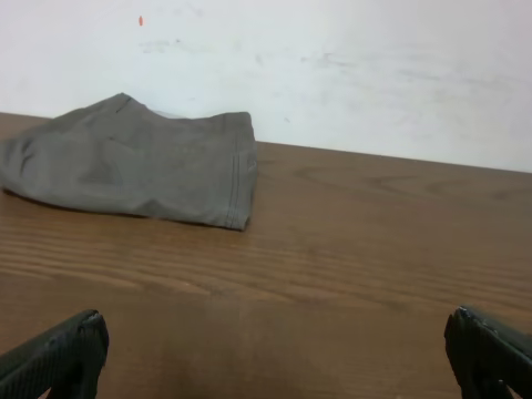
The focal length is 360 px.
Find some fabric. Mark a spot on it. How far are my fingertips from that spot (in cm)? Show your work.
Where the fingertips would meet: at (273, 328), depth ≈ 9.5 cm
Fabric: at (113, 160), depth ≈ 42.8 cm
Forward = object depth − fingertip depth = 42.8 − 9.5 = 33.3 cm
Right of the fingertips ≈ -19.5 cm
Down from the fingertips ≈ -8.2 cm
Distance = √(forward² + right² + down²) = √(33.3² + (-19.5)² + (-8.2)²) = 39.5 cm
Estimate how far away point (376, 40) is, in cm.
52.0
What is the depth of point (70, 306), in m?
0.284
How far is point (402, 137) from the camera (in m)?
0.603
